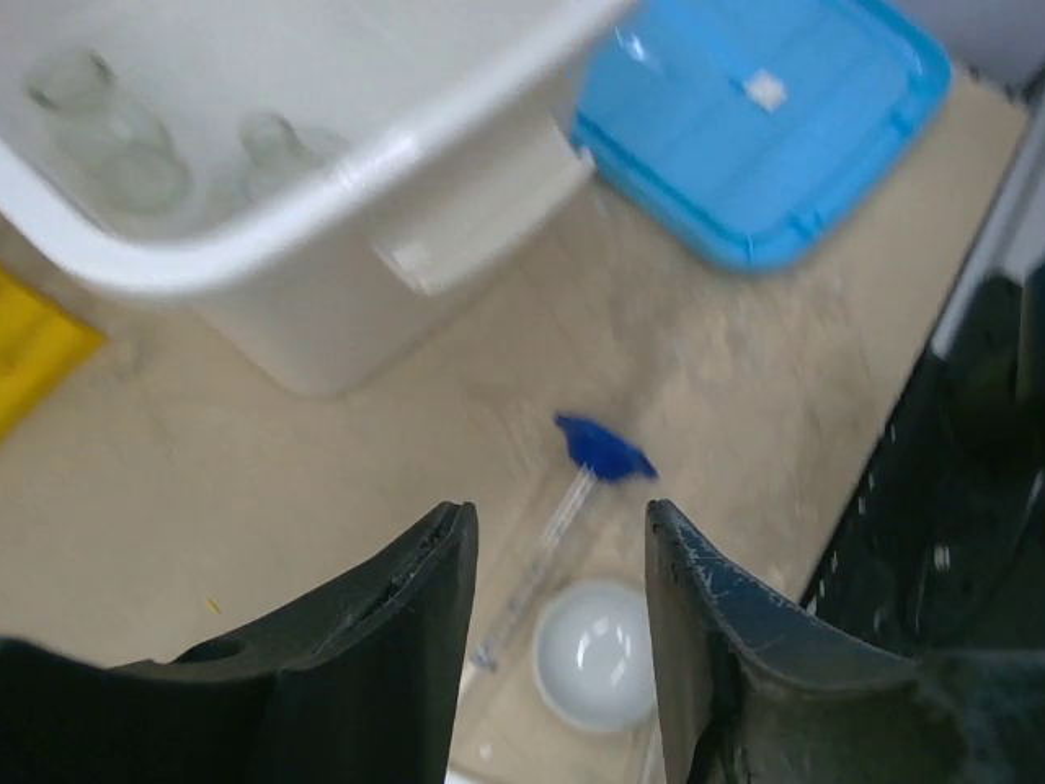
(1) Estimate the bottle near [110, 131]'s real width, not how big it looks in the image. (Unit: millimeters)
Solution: 41mm
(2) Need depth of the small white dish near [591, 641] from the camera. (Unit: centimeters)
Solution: 32.9cm
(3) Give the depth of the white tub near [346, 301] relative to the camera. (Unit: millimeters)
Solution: 280mm
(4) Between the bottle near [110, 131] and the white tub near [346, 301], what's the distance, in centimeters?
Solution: 15.6cm
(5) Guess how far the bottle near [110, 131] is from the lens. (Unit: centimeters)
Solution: 32.0cm
